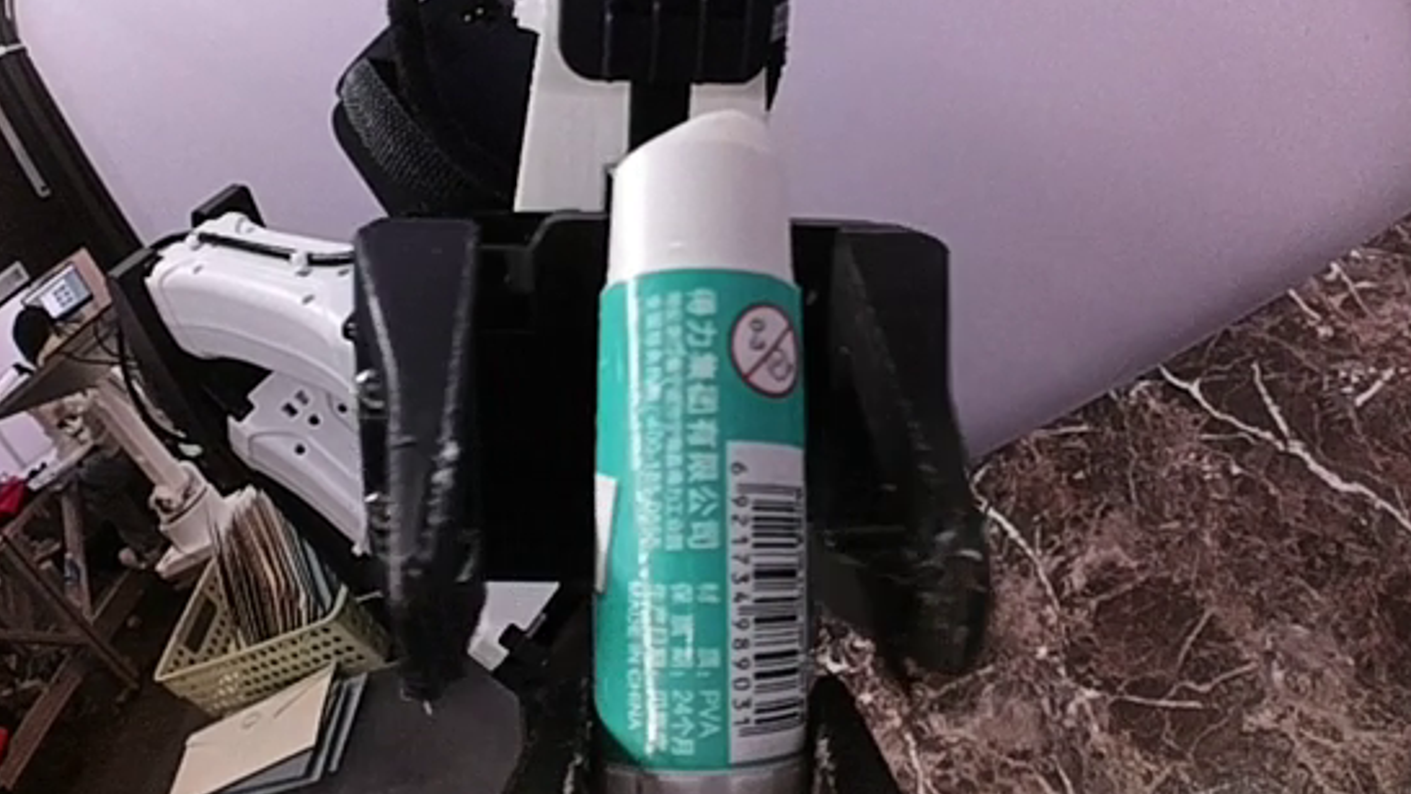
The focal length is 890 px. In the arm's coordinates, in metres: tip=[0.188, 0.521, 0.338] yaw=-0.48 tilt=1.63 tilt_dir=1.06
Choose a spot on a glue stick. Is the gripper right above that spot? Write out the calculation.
Glue stick: at (701, 484)
Where the gripper would land: (700, 715)
Gap right in the picture ≈ 0.014 m
Gap up in the picture ≈ 0.004 m
Picture right, in the arm's axes = (cos(yaw), sin(yaw)) = (cos(-0.48), sin(-0.48)) = (0.887, -0.462)
Picture up, in the arm's axes = (-sin(yaw), cos(yaw)) = (0.462, 0.887)
Move = gap right * picture right + gap up * picture up = 0.014 * (0.887, -0.462) + 0.004 * (0.462, 0.887) = (0.014, -0.003) m
Target = tip + move = (0.188, 0.521) + (0.014, -0.003) = (0.202, 0.518) m
Distance to move = sqrt(0.014^2 + (-0.003)^2) = 0.014 m
Lined up (within 0.02 m)? 0.014 < 0.02, so yes
